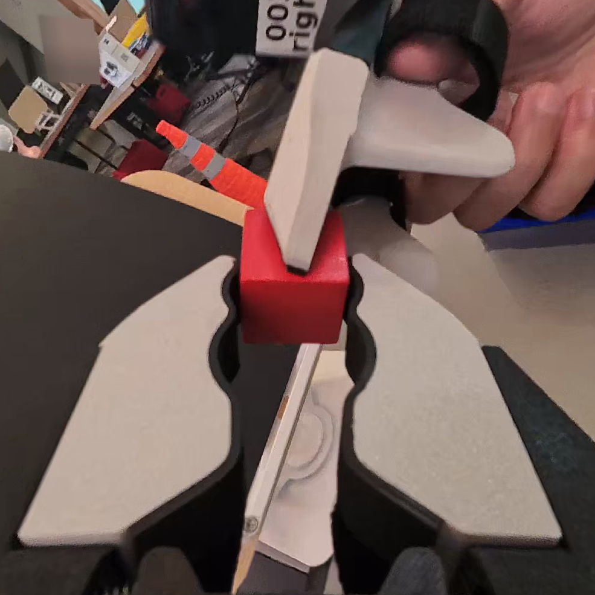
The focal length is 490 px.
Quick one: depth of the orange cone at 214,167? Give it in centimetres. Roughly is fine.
I'd say 199 cm.
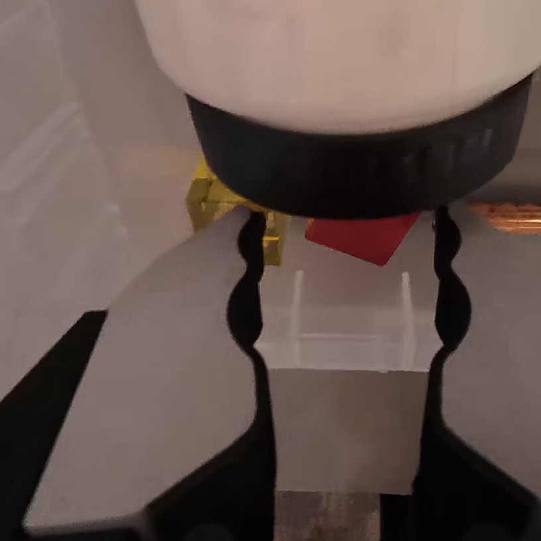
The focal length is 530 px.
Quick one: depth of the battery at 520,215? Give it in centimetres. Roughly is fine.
I'd say 15 cm.
